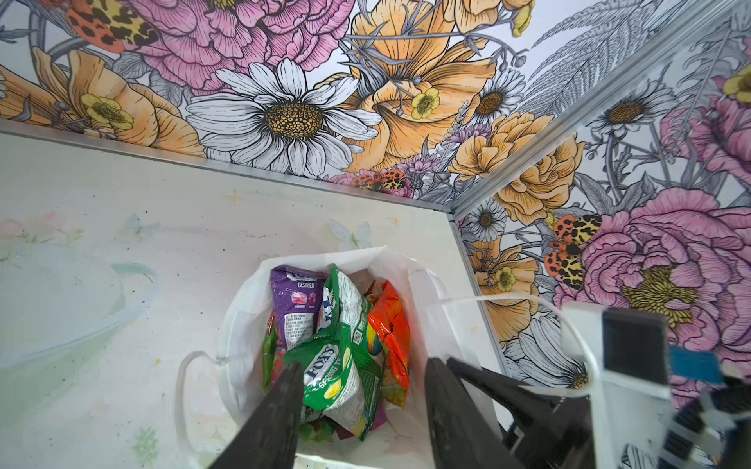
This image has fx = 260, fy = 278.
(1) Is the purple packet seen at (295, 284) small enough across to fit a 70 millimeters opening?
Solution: yes
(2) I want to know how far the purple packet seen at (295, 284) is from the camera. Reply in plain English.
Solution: The distance from the camera to the purple packet seen at (295, 284) is 259 millimeters.
